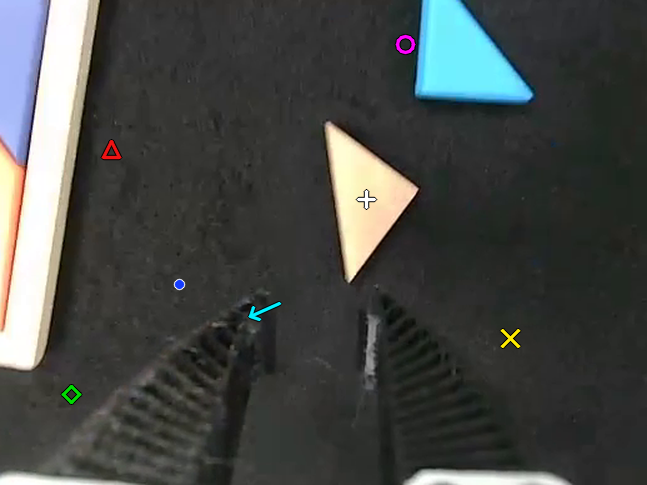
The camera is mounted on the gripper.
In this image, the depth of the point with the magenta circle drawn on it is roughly 177 millimeters.
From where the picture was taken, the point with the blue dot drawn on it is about 179 millimeters away.
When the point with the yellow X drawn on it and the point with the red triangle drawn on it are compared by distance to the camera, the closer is the point with the red triangle drawn on it.
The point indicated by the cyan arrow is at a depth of 120 millimeters.
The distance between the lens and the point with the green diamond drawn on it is 180 millimeters.
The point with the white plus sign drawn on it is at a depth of 177 millimeters.
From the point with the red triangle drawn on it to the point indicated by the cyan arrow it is 82 millimeters.
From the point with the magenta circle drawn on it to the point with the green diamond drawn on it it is 152 millimeters.
